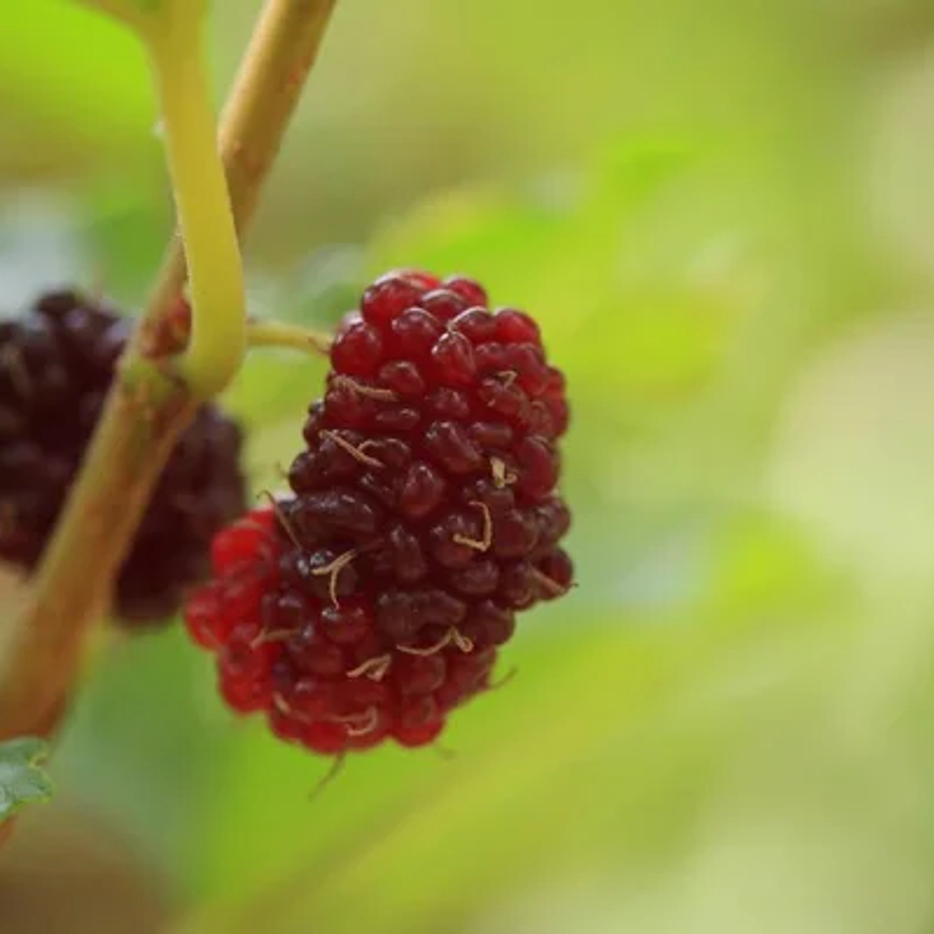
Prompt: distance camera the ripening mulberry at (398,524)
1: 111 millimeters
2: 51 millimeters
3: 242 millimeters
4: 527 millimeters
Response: 1: 111 millimeters

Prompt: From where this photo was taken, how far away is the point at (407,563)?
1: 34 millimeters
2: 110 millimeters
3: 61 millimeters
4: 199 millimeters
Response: 2: 110 millimeters

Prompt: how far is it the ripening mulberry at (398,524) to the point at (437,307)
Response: 11 millimeters

